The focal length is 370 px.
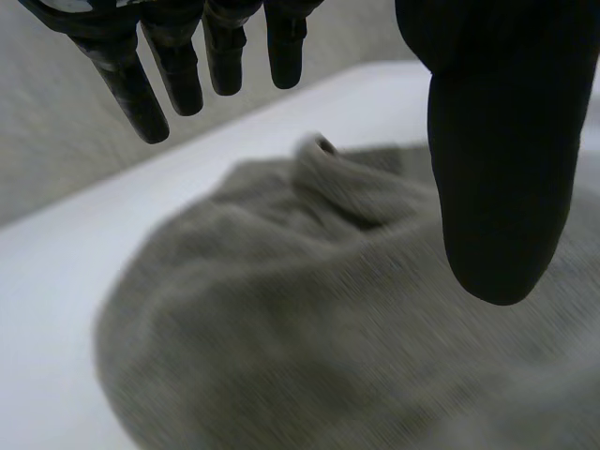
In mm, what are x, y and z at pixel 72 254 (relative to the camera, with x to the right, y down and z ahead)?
(-305, 35, 487)

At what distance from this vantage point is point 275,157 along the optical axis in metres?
0.57

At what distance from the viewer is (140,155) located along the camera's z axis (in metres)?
0.73

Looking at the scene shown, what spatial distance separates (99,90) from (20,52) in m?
0.12

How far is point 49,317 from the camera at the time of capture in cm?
38.1

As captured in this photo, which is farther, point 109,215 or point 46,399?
point 109,215

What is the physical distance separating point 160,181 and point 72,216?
0.15m

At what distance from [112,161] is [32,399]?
1.690 ft

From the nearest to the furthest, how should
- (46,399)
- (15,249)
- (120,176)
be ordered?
(46,399), (15,249), (120,176)

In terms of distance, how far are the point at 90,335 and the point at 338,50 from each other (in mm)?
860

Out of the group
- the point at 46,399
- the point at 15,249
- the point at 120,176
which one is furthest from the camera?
the point at 120,176

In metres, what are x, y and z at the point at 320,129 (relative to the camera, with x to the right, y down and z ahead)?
(0.033, -0.166, 0.622)

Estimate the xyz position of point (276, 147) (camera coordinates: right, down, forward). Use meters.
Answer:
(-0.041, -0.134, 0.612)

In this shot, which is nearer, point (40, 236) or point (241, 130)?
point (40, 236)

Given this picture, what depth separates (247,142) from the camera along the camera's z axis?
67.9 cm

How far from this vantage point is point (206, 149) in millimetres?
706

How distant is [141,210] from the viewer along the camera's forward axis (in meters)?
0.55

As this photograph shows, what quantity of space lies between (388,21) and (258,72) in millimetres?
432

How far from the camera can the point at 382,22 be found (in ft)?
3.22

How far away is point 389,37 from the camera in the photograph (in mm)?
1015

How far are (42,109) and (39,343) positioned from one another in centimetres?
45.4

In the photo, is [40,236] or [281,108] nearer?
[40,236]

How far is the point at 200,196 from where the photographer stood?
53.2 centimetres
